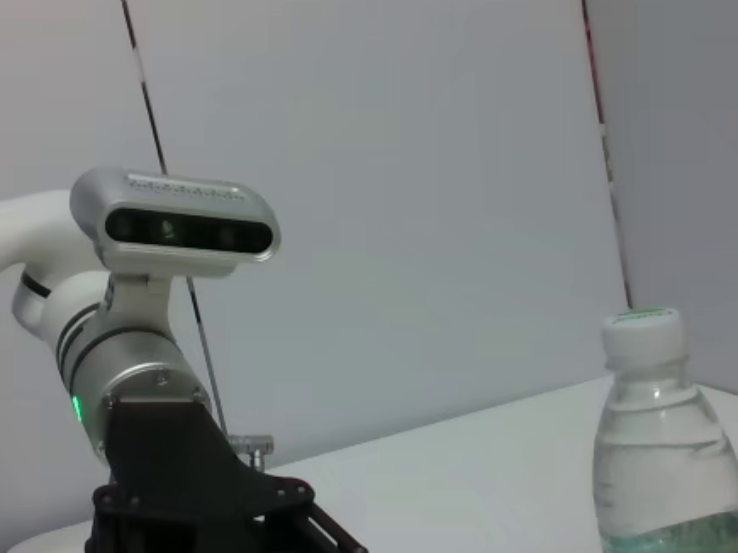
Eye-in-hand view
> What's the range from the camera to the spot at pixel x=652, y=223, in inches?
approx. 36.3 in
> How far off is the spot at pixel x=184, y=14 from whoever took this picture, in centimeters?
approx. 86.2 cm
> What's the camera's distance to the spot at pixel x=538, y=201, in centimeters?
approx. 95.4 cm
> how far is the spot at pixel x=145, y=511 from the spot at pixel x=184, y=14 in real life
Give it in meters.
approx. 0.563 m
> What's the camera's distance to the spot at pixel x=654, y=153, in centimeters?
approx. 89.3 cm
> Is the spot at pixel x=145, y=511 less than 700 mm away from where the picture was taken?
yes
